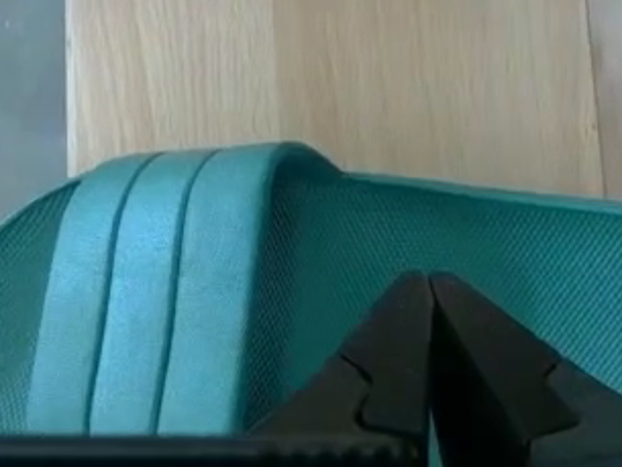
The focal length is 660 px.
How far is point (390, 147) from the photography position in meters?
0.210

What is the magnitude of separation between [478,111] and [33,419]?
0.156 m

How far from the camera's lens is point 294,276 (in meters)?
0.188

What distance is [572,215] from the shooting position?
17.0 cm

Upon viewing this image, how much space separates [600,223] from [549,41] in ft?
0.208

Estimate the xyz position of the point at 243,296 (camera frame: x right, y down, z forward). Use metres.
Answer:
(-0.016, 0.015, 0.164)

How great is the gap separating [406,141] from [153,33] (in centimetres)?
10.4

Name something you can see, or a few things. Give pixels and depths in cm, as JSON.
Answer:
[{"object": "teal slide", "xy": [331, 298], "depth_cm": 19.1}]

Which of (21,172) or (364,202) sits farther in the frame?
(21,172)

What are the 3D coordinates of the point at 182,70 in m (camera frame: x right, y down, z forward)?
(-0.045, -0.058, 0.239)

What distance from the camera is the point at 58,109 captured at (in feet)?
4.924

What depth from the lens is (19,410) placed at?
0.732 ft

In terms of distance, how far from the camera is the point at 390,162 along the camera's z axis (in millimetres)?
210

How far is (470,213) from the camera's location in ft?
0.594

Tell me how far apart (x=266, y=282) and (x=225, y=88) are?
8.9cm

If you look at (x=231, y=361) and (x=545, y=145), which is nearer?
(x=231, y=361)

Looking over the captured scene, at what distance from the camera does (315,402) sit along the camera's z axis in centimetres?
6.4

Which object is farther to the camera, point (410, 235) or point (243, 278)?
point (410, 235)
